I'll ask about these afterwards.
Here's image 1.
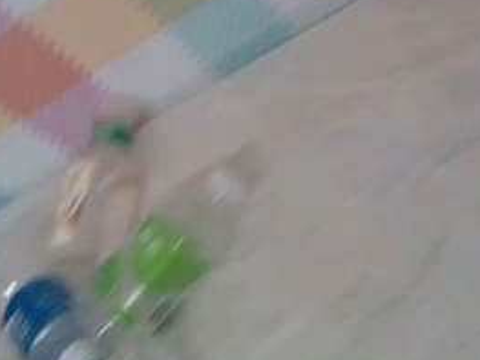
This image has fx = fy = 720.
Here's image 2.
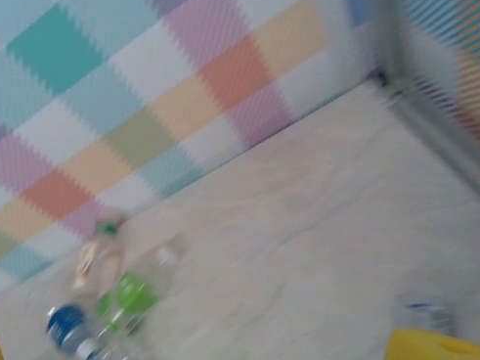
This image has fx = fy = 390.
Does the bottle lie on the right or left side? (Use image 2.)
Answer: left
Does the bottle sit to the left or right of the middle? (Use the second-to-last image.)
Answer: left
